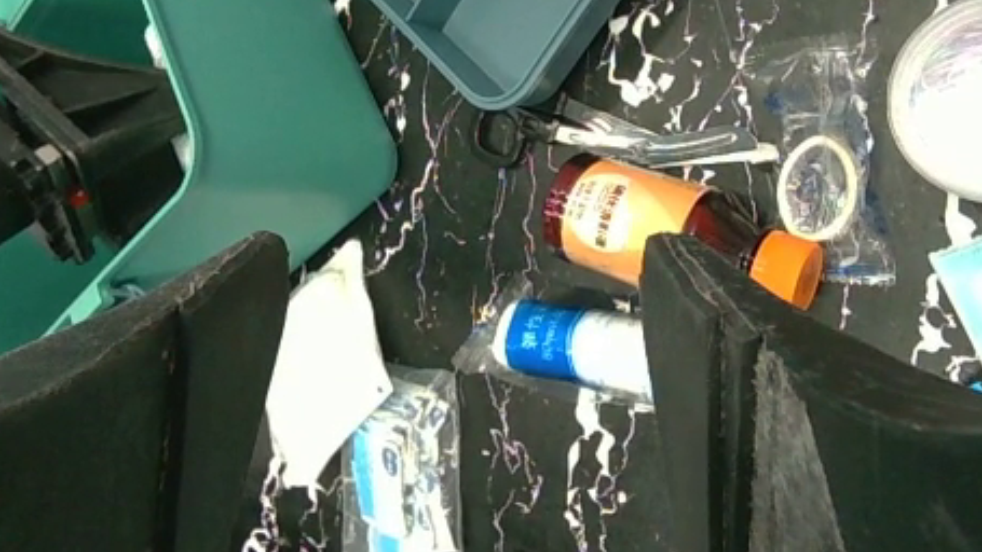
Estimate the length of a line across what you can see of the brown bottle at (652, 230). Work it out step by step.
Real size ≈ 10.3 cm
Endpoints: (545, 202), (820, 275)
Apparent size = √((820 - 545)² + (275 - 202)²) = 285 px
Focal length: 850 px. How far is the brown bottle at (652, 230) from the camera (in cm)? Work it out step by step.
Depth = focal length × real size / apparent size = 850 × 10.3 / 285 = 30.7 cm
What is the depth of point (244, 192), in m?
0.36
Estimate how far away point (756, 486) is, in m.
0.09
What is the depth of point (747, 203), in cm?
32.7
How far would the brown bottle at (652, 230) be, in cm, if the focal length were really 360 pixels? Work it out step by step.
Depth = focal length × real size / apparent size = 360 × 10.3 / 285 = 13.0 cm
